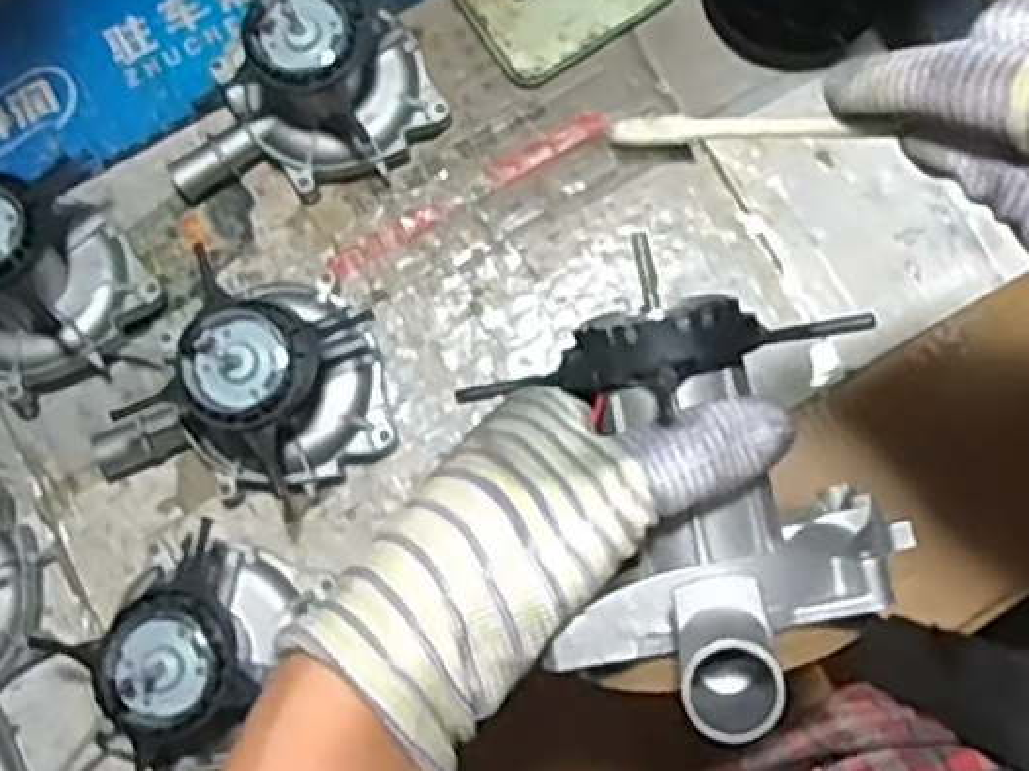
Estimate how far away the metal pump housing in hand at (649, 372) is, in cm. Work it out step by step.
Endpoints: (716, 293), (719, 746)
True span: about 12.8 cm
Apparent span = sqrt((719 - 716)^2 + (746 - 293)^2) = 453 px
Focal length: about 1190 px
Distance from the camera = focal length * true span / apparent span = 1190 * 12.8 / 453 = 33.6 cm
